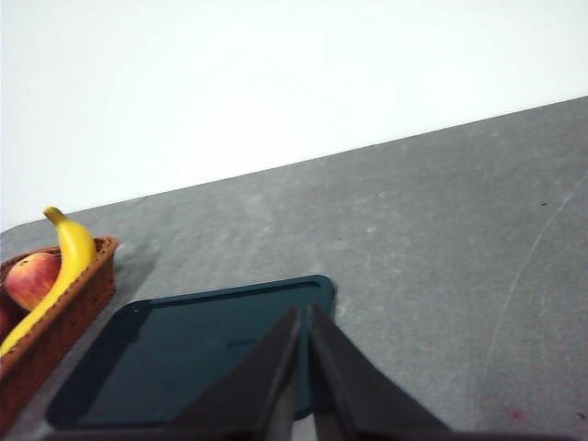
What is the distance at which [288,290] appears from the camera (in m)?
0.439

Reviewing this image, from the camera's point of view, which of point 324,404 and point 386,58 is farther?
point 386,58

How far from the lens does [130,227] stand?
727 mm

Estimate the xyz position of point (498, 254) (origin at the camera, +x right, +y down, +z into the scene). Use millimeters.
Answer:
(188, 33, 398)

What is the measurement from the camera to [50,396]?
414 millimetres

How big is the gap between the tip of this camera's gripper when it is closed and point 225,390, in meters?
0.048

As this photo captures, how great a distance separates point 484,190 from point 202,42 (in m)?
0.493

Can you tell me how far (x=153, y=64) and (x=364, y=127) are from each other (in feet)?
1.230

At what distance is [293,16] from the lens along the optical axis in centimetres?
64.1

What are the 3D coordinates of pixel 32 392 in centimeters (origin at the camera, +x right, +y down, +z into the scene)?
(-27.4, 17.7, 42.2)

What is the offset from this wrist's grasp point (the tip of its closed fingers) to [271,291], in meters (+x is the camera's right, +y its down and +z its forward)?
(-0.033, 0.049, 0.323)

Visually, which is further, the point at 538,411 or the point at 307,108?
the point at 307,108

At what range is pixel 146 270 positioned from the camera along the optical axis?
22.67 inches

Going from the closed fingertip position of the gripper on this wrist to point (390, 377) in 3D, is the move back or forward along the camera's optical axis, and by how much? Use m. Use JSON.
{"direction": "forward", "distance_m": 0.194}

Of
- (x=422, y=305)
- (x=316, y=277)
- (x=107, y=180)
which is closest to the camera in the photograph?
(x=422, y=305)

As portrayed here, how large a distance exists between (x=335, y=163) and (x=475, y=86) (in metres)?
0.247

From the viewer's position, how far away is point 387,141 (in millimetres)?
717

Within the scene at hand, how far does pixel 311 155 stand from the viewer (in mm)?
751

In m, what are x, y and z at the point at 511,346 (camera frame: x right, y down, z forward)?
(0.156, 0.095, 0.309)

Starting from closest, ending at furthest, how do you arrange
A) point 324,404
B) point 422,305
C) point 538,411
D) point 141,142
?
point 324,404, point 538,411, point 422,305, point 141,142

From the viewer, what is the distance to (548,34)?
1.979 feet

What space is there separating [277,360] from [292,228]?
0.468 metres

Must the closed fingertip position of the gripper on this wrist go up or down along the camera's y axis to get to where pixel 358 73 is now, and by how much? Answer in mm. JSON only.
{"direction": "up", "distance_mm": 265}

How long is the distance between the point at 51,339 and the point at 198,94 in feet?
1.495

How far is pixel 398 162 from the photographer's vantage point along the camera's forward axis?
63.5cm

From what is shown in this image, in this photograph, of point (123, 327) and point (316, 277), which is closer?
point (316, 277)

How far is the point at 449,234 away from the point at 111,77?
0.630 m
